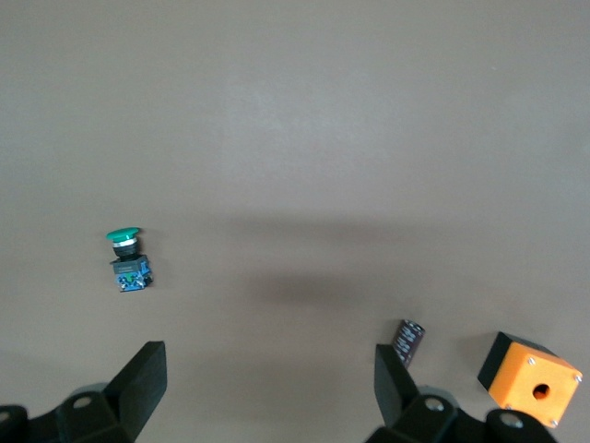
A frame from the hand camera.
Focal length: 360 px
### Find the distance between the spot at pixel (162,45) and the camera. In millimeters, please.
~437 mm.

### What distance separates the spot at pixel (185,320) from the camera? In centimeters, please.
~48.8 cm.

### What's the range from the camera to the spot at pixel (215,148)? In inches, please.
~17.9 in.

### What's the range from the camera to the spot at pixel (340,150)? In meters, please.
~0.451 m.

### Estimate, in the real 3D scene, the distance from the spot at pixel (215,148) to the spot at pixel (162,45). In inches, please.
~5.5 in.

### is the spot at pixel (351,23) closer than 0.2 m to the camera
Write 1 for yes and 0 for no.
0

